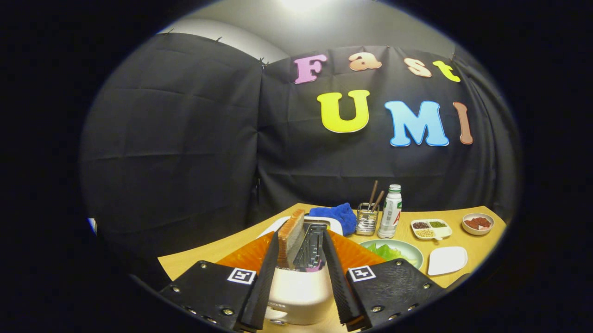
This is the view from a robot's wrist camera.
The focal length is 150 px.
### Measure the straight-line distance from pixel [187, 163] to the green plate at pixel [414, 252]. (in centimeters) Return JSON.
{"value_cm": 105.6}

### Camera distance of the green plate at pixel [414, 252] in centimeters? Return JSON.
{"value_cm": 25.4}

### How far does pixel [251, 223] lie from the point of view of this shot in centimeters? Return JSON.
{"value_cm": 109.4}

